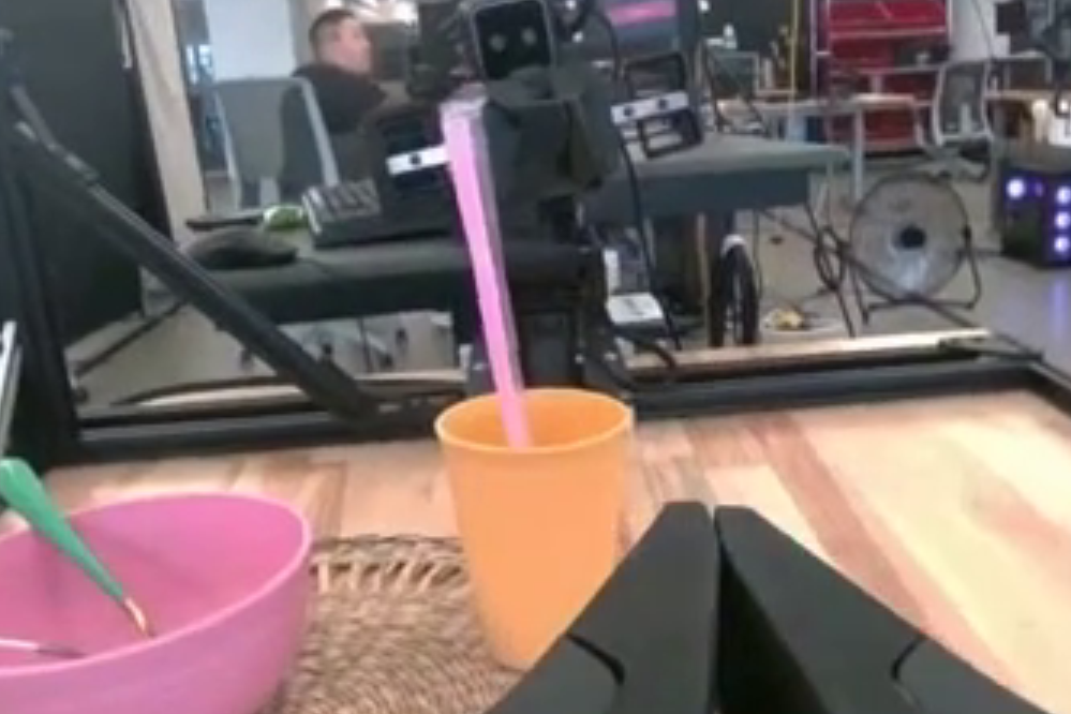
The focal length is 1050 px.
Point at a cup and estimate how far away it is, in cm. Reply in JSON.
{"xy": [535, 493], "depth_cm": 41.1}
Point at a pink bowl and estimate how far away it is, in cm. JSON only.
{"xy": [143, 702], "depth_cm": 34.0}
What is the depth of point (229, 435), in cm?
74.8
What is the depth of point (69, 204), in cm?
70.8
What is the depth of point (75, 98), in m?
3.60
